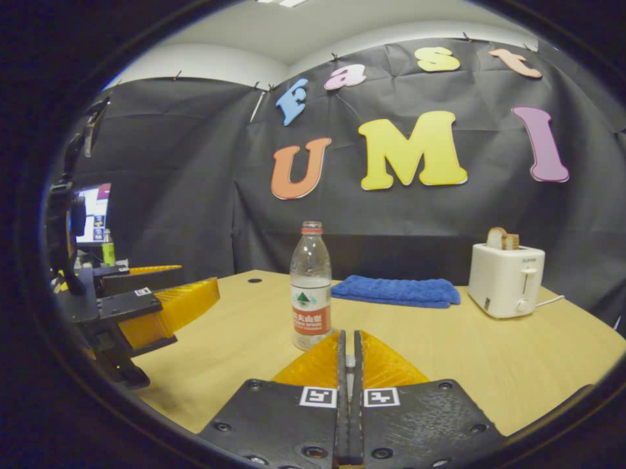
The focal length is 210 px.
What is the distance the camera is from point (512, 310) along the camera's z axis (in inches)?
9.56

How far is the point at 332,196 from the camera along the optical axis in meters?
0.770

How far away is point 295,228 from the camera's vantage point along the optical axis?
2.868 ft

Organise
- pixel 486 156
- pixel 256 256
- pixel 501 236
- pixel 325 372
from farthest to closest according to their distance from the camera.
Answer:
pixel 256 256 → pixel 486 156 → pixel 501 236 → pixel 325 372

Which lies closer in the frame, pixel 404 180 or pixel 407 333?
pixel 407 333

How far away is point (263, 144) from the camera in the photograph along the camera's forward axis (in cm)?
104.1

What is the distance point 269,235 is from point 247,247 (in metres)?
0.188

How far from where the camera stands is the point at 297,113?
0.934 meters

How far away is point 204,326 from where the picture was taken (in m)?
0.379

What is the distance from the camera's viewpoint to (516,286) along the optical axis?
0.242 metres

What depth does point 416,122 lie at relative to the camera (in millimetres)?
555

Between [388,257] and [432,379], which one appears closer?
[432,379]

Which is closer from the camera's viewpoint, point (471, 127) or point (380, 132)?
point (471, 127)

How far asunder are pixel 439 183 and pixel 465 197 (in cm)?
9.6

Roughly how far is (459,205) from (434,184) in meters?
0.108

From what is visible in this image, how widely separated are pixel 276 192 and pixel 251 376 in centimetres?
85.6

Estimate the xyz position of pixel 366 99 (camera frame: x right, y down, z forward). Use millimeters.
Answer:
(187, -648, 686)

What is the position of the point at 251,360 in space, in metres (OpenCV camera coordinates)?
(-0.110, 0.221, 0.264)

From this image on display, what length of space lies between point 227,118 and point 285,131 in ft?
1.543

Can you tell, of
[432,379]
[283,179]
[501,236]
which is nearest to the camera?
[432,379]

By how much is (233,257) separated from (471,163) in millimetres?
1182

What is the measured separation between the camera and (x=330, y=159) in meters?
0.784

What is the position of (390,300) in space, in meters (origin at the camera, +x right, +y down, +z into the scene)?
(0.193, 0.193, 0.478)
